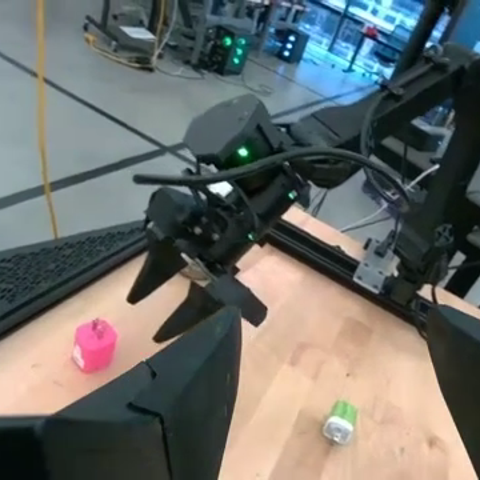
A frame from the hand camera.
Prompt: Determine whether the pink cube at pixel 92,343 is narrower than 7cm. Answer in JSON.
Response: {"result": true}

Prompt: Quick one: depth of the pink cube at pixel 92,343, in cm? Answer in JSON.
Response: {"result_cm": 42.4}

